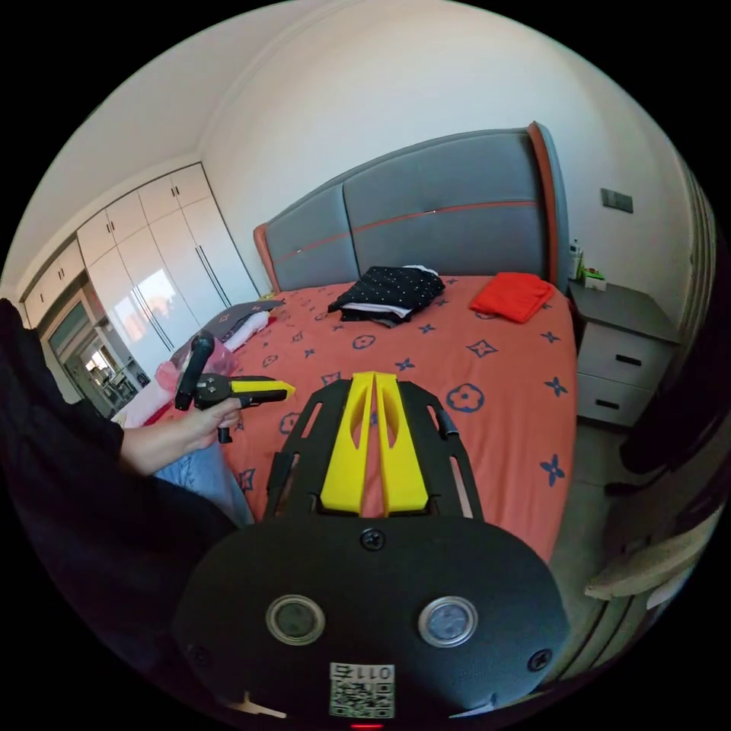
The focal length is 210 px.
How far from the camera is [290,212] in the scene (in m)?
1.185

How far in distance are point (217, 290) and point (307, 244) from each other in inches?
61.80

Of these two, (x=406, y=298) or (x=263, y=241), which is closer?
(x=406, y=298)

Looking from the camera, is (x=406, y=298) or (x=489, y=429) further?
(x=406, y=298)

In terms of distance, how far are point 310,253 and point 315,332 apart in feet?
2.669

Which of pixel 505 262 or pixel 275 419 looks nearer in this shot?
pixel 275 419

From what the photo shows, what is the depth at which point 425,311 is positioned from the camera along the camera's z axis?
692mm

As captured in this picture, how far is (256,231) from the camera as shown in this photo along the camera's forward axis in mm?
1393

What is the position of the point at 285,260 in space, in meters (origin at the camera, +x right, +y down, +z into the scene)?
(-0.640, -0.870, 1.466)

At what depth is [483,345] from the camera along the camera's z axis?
47.8 centimetres

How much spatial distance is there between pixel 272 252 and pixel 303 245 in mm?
407

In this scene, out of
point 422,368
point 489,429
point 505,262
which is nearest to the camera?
point 489,429

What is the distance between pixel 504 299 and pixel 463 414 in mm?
422

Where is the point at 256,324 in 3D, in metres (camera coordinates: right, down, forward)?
(-0.626, -0.274, 1.095)

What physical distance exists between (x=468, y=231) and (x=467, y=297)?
1.078 feet

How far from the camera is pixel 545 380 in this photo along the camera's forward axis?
1.117 feet

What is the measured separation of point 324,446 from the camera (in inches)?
2.96

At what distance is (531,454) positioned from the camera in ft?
0.844

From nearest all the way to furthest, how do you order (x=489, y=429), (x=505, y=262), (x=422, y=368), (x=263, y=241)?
(x=489, y=429), (x=422, y=368), (x=505, y=262), (x=263, y=241)

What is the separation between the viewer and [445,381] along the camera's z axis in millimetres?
435

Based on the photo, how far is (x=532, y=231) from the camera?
1.824ft

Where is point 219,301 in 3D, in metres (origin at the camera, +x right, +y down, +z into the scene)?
(-1.745, -0.844, 2.096)

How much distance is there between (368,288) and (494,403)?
581 mm
